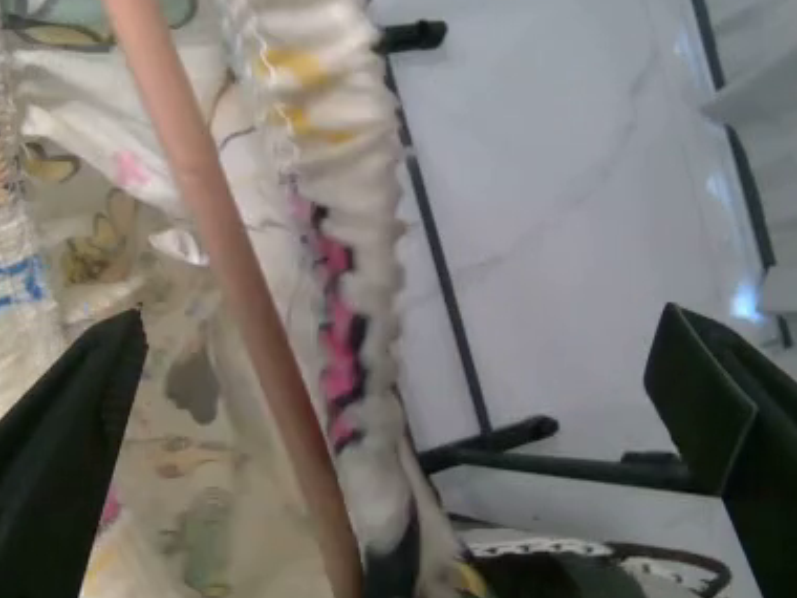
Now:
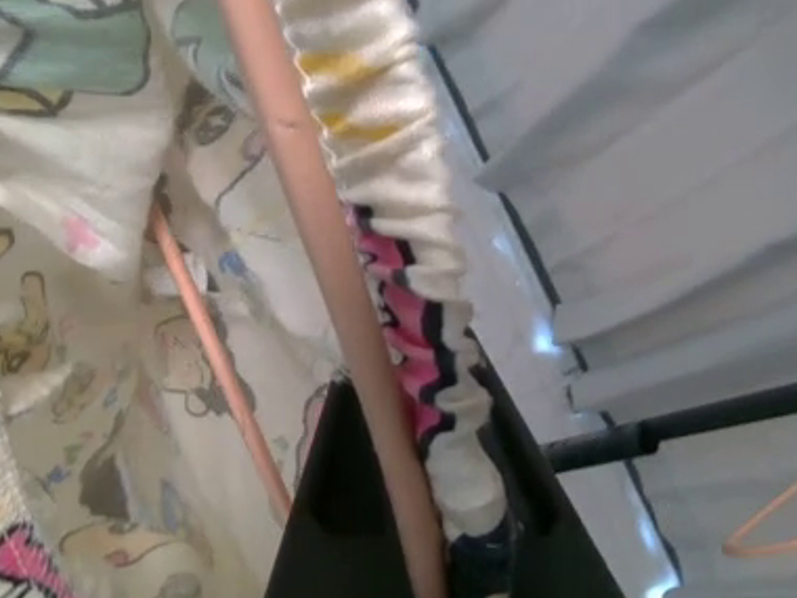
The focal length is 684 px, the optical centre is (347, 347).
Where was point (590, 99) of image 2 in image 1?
out of view
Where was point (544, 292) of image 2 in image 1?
[757, 250]
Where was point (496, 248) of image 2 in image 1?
[709, 191]
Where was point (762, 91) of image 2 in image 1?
out of view
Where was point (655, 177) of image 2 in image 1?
out of view
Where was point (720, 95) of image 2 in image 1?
out of view
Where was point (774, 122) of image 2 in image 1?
out of view
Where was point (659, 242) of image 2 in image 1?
out of view
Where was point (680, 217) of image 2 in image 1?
out of view
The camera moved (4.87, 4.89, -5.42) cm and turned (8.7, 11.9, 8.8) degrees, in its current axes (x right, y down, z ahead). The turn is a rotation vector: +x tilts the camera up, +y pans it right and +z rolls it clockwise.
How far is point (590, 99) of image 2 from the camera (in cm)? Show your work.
Same point in image 1: out of view, so can't triangulate
Estimated depth: about 136.1 cm
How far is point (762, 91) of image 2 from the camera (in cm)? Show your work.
Same point in image 1: out of view, so can't triangulate
Estimated depth: about 112.8 cm
